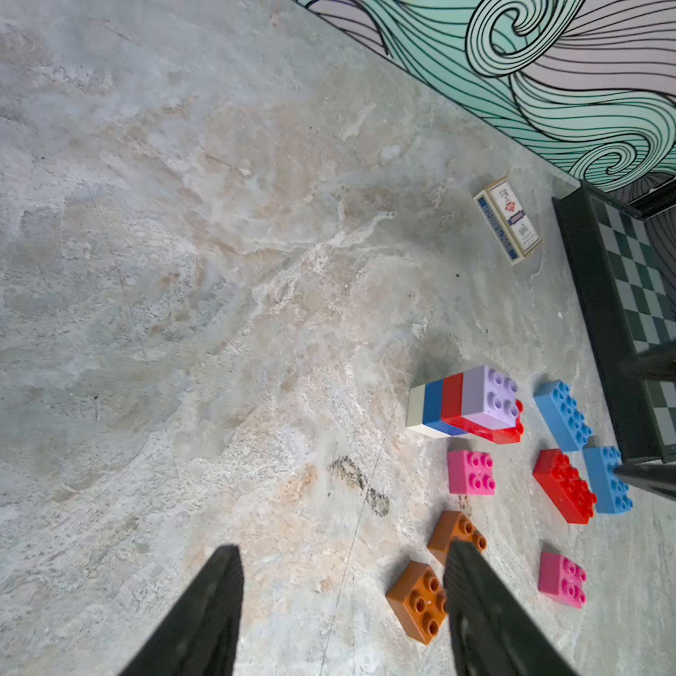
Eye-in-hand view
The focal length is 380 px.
Is the orange brick at (414, 597) within 40 cm of the gripper's fingertips in a straight line? Write 1 for yes and 0 for no.
Answer: 1
Tell me: which way should the gripper move sideways to avoid the lilac brick at (490, 390), left or right?
Answer: Left.
